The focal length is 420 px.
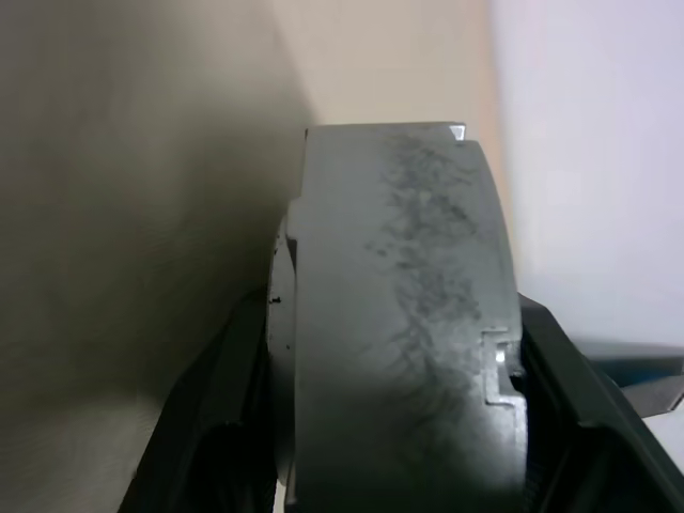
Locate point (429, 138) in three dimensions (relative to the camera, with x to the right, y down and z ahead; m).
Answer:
(0.015, -0.021, 0.074)

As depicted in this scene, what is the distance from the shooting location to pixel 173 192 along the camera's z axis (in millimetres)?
87

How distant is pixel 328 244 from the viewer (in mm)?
63

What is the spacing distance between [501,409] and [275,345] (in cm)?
3.4

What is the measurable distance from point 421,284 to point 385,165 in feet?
0.071

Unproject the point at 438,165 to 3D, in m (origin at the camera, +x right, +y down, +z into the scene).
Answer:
(0.016, -0.016, 0.070)

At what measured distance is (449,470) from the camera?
0.056 m

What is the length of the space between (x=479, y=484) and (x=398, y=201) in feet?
0.138

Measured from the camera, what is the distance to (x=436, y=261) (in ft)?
0.203

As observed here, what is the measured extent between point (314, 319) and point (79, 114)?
0.190 feet

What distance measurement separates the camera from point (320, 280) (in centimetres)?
6.1

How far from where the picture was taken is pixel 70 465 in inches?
2.77

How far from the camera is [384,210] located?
65 millimetres

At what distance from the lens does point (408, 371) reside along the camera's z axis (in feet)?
0.188

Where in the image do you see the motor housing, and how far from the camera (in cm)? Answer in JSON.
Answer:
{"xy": [401, 341], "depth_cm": 5.8}
